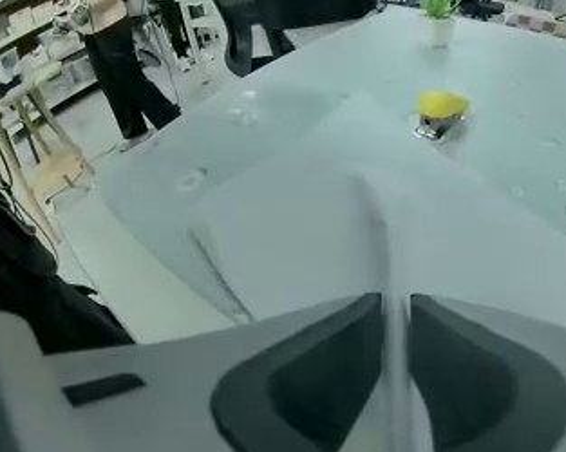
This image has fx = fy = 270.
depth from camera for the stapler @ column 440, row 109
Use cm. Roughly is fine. Approximately 16 centimeters.
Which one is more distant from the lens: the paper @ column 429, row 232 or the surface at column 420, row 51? I'd go with the surface at column 420, row 51.
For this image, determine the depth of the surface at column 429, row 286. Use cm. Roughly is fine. 11 centimeters from the camera.
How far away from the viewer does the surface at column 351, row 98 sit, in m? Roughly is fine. That's 0.24 meters.
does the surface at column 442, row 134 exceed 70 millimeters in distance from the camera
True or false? True.
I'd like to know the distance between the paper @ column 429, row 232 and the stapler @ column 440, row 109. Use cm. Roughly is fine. About 10 centimeters, straight-line.
